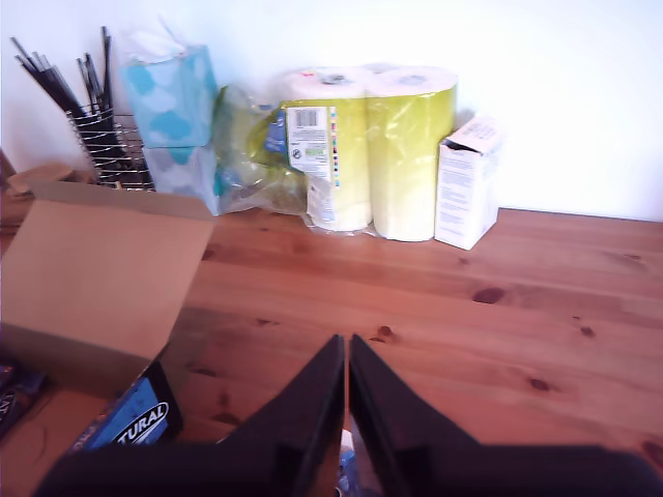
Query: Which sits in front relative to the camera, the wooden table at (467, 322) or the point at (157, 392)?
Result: point at (157, 392)
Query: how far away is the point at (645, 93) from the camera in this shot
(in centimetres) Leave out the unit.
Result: 59
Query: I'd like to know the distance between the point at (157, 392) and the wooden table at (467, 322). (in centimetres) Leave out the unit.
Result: 33
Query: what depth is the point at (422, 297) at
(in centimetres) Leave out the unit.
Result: 58
